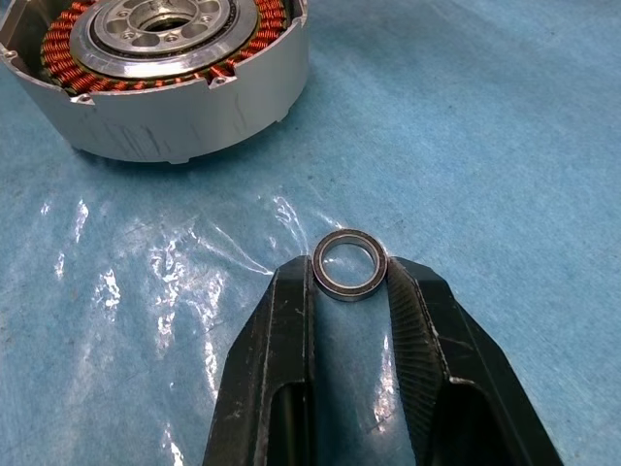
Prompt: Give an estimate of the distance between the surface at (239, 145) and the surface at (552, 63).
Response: 4.7 in or so.

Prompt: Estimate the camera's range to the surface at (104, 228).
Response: Somewhere near 4.3 in.

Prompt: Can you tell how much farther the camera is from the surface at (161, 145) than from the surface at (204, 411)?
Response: Estimated 1.1 in.

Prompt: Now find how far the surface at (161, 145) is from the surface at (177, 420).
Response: Around 2.9 in.

